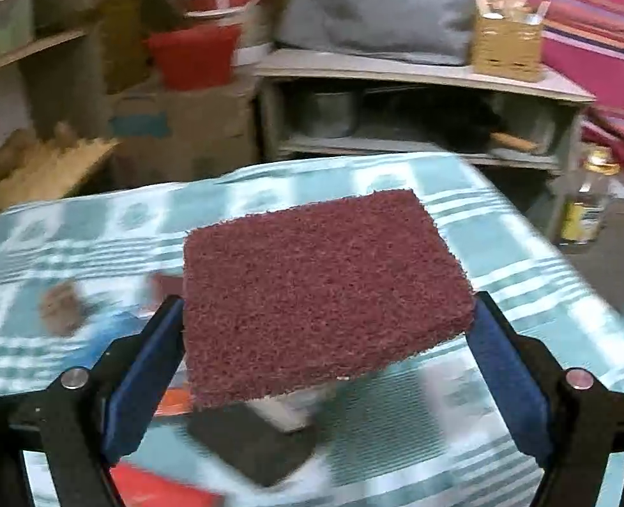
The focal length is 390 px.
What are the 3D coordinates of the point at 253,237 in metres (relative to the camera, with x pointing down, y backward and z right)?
(-0.005, -0.127, -0.019)

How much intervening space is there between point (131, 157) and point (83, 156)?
0.124m

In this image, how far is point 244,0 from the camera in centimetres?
82.9

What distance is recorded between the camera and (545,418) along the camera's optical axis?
0.214 feet

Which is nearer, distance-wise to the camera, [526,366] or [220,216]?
[526,366]

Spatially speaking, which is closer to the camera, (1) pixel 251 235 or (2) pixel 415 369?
(1) pixel 251 235

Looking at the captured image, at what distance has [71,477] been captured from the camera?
49mm

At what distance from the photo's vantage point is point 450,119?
875 mm

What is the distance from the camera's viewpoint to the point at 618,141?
1054 mm

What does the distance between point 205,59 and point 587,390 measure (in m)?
0.852

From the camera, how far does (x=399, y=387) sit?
27.4cm

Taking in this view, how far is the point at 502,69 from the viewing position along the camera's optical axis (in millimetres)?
709

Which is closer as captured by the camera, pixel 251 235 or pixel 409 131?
pixel 251 235

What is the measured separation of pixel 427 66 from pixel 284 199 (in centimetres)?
53.8

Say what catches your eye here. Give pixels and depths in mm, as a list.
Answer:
- black wrapper [255,447]: 195 mm
- red packet [172,504]: 186 mm
- checked table [504,236]: 395 mm

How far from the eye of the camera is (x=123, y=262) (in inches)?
15.43

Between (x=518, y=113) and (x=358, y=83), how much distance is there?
41.4cm

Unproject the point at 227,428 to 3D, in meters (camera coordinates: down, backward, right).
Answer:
(0.104, -0.212, -0.049)
